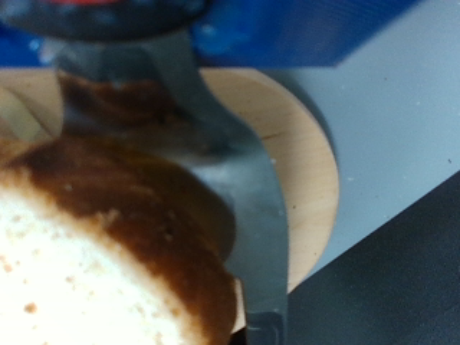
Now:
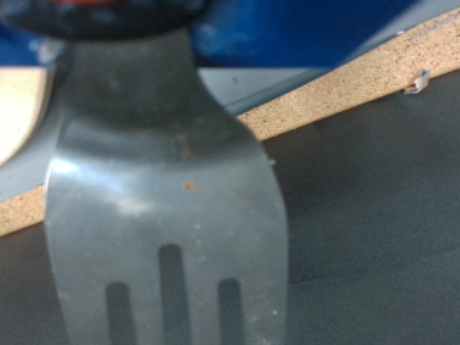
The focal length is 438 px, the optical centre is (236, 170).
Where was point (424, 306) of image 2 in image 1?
out of view
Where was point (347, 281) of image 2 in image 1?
out of view
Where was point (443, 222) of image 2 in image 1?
out of view
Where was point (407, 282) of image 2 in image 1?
out of view
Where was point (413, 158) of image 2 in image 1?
out of view
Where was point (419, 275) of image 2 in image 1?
out of view
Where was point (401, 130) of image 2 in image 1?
out of view
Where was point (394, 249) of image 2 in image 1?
out of view
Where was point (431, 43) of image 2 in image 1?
out of view
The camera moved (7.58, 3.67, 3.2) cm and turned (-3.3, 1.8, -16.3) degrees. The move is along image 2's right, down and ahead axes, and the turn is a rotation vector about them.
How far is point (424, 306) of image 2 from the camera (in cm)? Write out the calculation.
Match in image 1: out of view, so can't triangulate
Depth by eye ≈ 23.1 cm
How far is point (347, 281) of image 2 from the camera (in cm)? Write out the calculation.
Match in image 1: out of view, so can't triangulate
Depth by eye ≈ 26.2 cm
